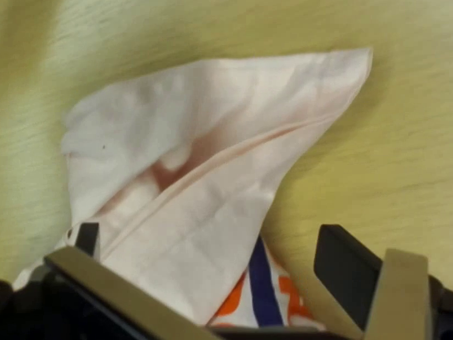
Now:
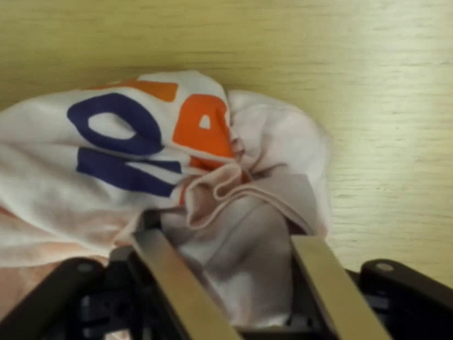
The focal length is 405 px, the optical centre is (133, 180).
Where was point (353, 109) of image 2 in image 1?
out of view
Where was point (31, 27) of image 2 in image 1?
[306, 168]
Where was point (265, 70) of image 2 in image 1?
out of view
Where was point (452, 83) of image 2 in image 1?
out of view
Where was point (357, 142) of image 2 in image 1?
out of view
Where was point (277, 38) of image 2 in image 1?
out of view
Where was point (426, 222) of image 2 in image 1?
out of view
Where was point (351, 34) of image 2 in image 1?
out of view
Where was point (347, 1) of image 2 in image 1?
out of view
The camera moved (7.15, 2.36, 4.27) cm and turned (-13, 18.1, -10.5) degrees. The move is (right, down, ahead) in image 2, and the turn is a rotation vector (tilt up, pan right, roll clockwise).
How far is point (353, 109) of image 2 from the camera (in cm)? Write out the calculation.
Same point in image 1: out of view, so can't triangulate
Depth by eye ≈ 18.0 cm
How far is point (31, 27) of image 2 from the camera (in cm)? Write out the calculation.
Same point in image 1: (306, 168)
Lens distortion: small
With the camera's turn undone = (306, 168) rotated by (13, -18.1, 10.5) degrees = (179, 97)
Parallax in x = 179 - 31 = 148 px
Pixels from centre = 179 - 133 = 46 px
Depth = (focal length × move right - pixels from centre × move ahead) / parallax = (405 × 7.15 - 46 × 4.27) / 148 = (2895.75 - 196.42) / 148 = 2699.33 / 148 = 18.2 cm
